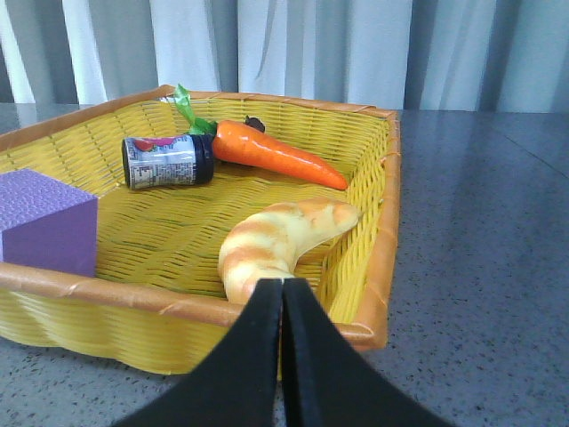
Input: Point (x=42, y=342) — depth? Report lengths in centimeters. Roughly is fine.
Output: 22 centimeters
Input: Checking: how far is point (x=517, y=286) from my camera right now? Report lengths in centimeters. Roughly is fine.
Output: 31 centimeters
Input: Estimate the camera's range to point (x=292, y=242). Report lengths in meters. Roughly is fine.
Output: 0.27 meters
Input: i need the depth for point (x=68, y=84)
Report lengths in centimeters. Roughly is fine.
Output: 74 centimeters
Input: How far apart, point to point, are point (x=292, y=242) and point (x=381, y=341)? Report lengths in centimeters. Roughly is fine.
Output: 12 centimeters
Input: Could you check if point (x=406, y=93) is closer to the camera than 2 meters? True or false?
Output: true
